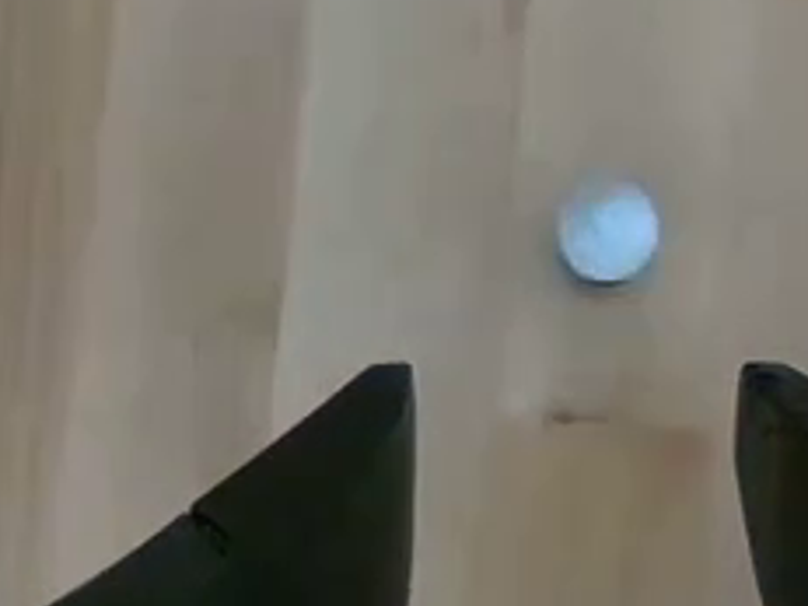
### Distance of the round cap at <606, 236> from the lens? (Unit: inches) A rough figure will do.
approx. 9 in

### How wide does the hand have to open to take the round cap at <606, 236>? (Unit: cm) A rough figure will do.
approx. 2 cm

